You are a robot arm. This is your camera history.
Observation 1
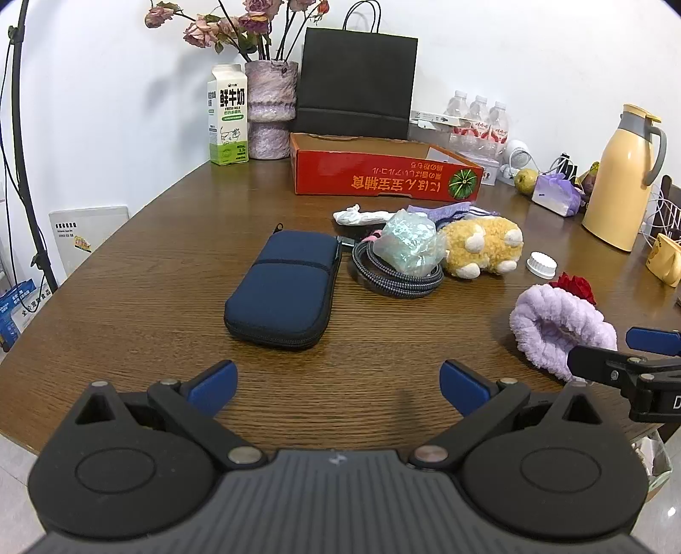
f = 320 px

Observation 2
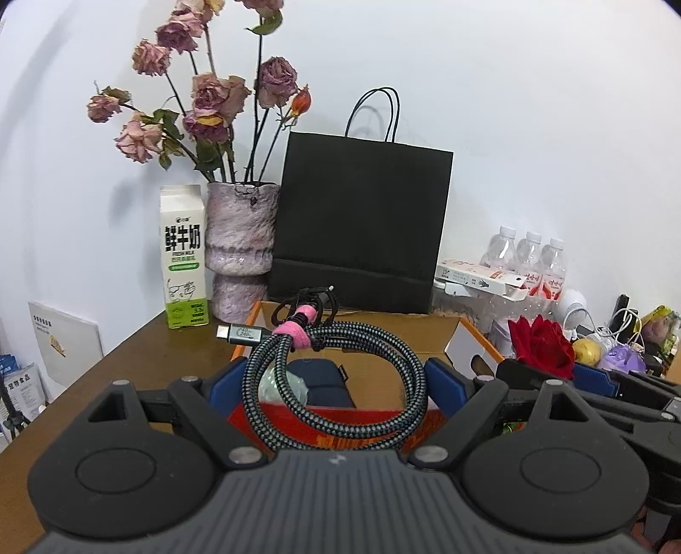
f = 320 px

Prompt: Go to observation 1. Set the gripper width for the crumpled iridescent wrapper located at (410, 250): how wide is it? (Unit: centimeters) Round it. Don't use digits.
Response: Six centimetres

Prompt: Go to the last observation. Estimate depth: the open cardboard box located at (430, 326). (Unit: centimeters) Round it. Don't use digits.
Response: Forty-nine centimetres

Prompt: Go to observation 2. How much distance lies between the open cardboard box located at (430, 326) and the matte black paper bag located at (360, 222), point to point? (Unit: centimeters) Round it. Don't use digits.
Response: Twenty centimetres

